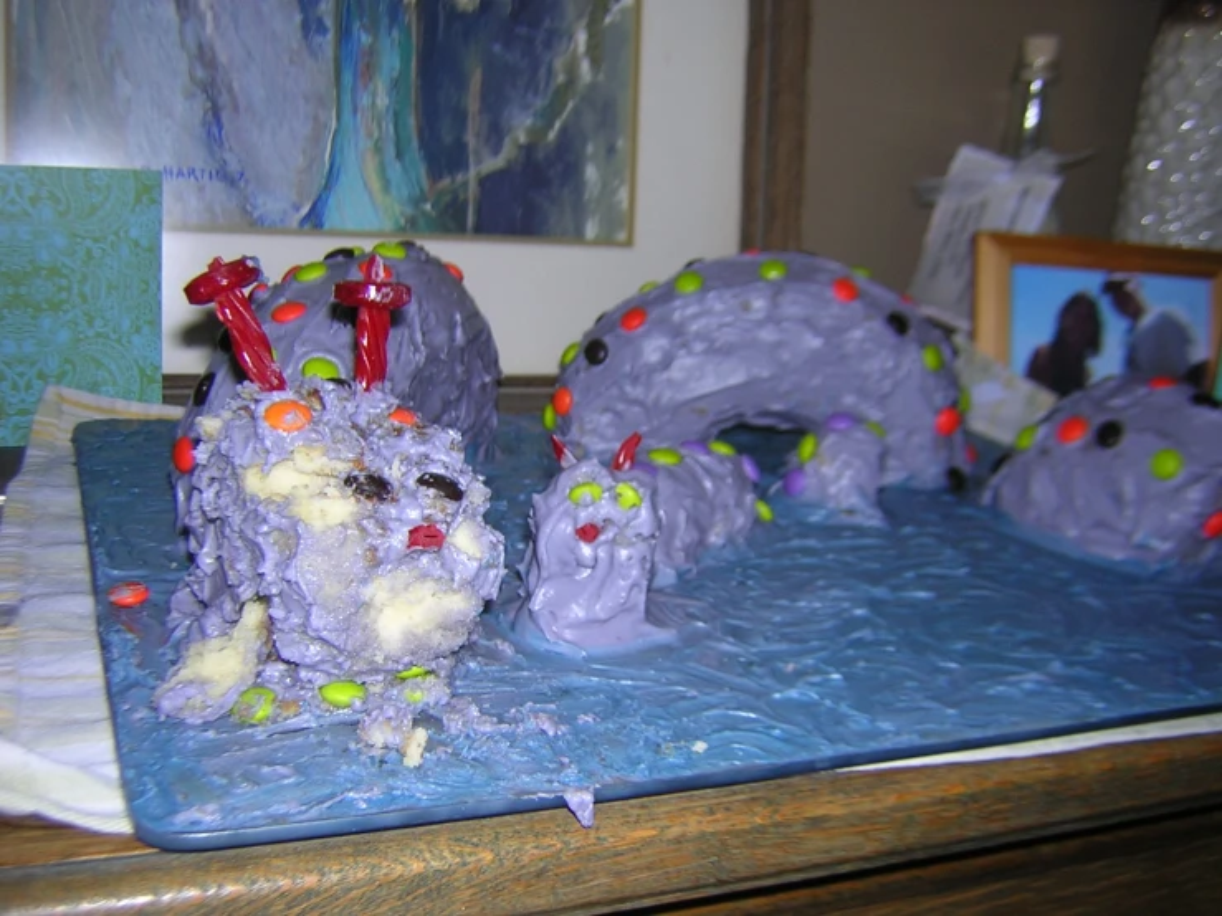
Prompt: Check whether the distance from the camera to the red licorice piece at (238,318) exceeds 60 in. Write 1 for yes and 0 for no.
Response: 0

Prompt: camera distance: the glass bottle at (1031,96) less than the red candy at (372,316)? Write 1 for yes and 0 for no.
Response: 0

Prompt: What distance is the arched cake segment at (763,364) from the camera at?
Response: 33.5 in.

